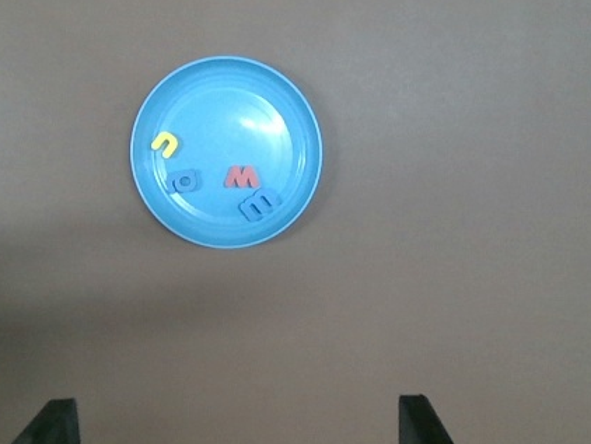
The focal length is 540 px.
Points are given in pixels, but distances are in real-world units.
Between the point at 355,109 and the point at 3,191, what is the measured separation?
1.291 ft

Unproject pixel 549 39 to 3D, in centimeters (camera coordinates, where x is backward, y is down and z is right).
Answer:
(-57.0, -19.1, 26.7)

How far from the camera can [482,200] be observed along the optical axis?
1.945 feet

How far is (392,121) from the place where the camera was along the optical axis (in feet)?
1.900

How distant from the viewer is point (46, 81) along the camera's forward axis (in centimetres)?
56.6

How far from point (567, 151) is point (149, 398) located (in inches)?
21.16

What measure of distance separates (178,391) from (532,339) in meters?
0.403

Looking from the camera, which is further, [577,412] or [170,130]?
[577,412]

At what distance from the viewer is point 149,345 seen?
0.609 meters

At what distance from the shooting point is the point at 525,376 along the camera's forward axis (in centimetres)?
62.1

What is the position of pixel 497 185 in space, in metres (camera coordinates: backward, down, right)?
(-0.591, -0.040, 0.218)

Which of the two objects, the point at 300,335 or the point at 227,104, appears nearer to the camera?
the point at 227,104

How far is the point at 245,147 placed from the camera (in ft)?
1.884

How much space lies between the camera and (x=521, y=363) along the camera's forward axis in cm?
61.9

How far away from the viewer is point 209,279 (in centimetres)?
59.9

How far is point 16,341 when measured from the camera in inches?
23.83

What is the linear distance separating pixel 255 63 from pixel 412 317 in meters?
0.322

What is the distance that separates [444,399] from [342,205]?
0.826ft

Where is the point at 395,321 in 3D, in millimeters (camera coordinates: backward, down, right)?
(-610, 110, 111)

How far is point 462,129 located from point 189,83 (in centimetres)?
29.3

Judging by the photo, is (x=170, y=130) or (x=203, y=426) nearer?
(x=170, y=130)
